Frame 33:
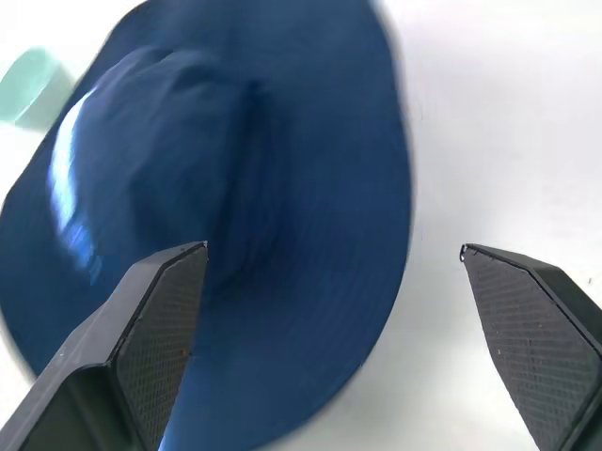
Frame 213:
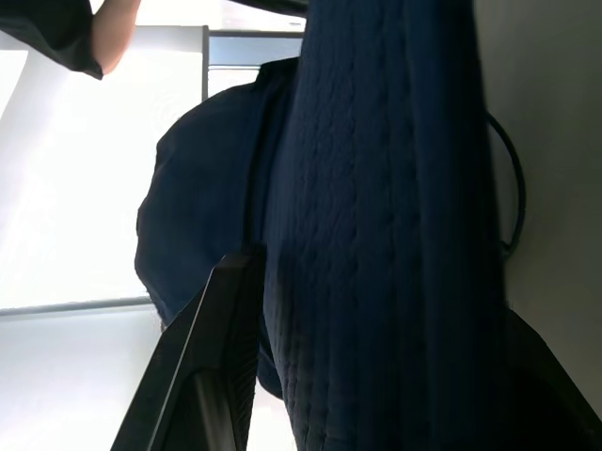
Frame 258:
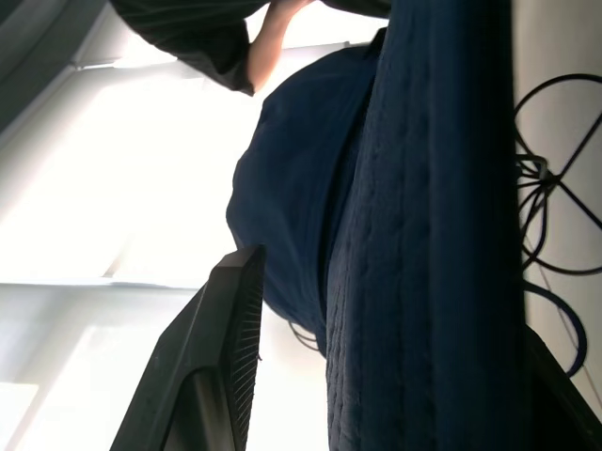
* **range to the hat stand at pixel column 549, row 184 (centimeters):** 28.2
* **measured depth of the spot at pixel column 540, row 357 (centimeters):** 7.0
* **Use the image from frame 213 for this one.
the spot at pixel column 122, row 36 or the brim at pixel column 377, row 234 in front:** brim at pixel column 377, row 234
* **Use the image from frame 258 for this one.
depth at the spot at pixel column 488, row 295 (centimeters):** 5.3
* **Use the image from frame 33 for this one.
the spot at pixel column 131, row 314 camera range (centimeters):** 6.4
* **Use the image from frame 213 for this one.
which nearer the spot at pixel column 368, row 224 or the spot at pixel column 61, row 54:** spot at pixel column 368, row 224
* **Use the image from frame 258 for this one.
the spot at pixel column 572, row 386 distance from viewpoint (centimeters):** 6.6
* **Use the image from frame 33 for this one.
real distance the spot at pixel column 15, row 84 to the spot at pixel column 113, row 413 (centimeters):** 59.1
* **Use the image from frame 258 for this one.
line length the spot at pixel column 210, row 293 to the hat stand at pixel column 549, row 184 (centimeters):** 29.9
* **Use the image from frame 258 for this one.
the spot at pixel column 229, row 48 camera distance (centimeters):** 82.3
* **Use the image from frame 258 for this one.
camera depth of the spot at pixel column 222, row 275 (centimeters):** 7.8
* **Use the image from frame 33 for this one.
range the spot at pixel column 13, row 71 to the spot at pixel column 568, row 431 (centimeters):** 65.1
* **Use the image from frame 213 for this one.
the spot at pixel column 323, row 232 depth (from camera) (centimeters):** 7.6
